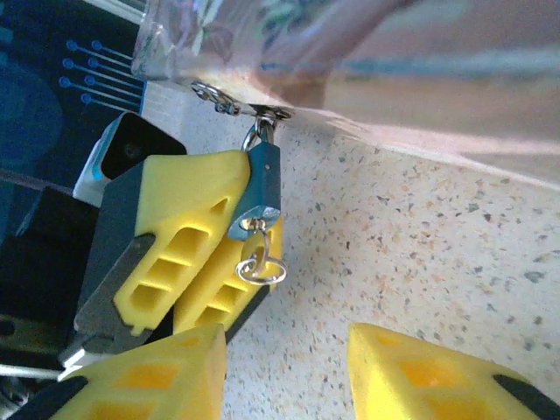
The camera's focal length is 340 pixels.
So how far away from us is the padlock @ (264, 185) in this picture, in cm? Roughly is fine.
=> 10 cm
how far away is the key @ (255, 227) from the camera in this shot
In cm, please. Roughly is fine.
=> 10 cm
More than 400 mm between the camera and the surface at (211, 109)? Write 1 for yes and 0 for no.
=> 0
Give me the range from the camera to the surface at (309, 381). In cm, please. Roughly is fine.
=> 16 cm
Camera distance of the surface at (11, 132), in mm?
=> 588 mm
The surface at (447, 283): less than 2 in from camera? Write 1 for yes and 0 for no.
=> 0
